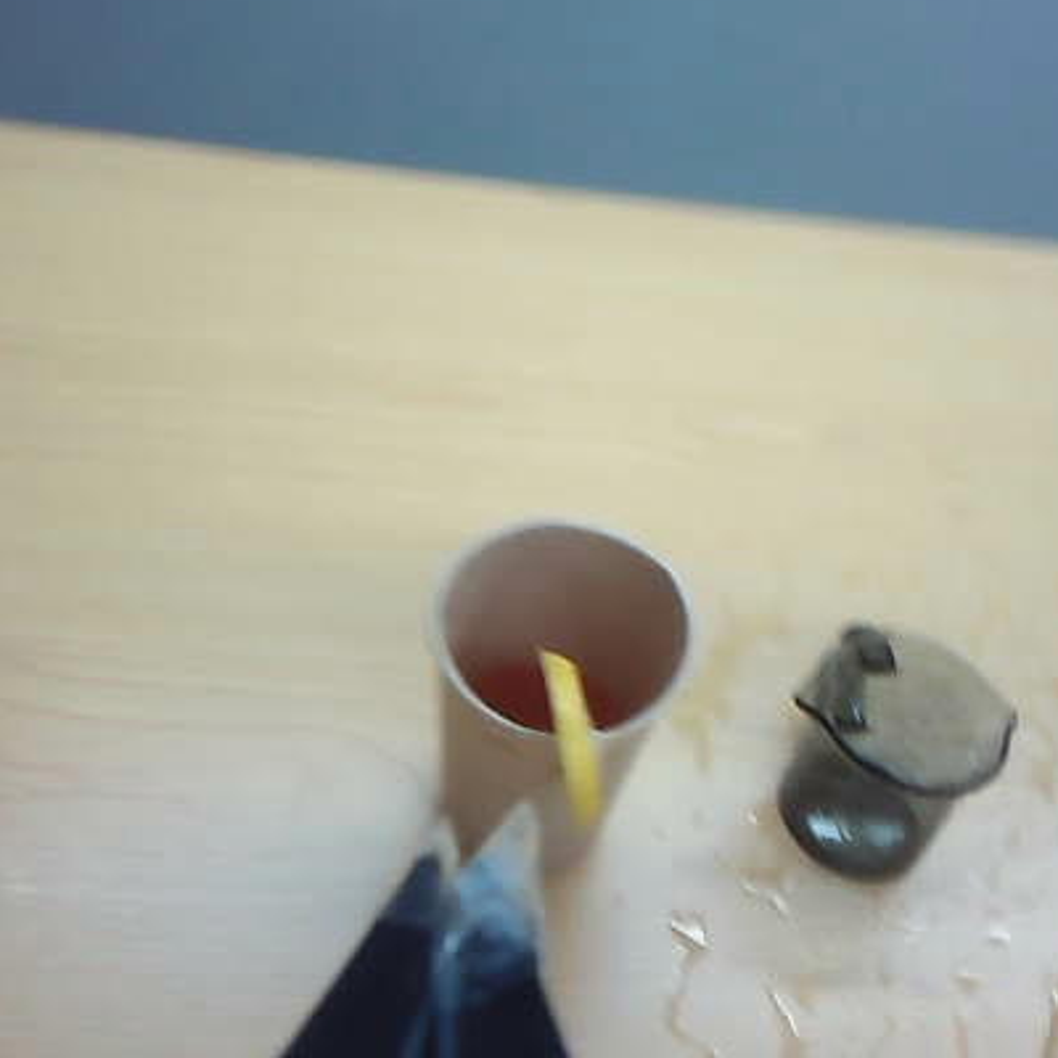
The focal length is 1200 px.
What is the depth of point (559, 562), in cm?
36.0
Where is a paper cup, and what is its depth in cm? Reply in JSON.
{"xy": [493, 757], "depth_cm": 31.8}
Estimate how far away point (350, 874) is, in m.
0.360
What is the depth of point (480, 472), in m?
0.498
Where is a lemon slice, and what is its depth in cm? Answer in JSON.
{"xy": [572, 736], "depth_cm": 28.3}
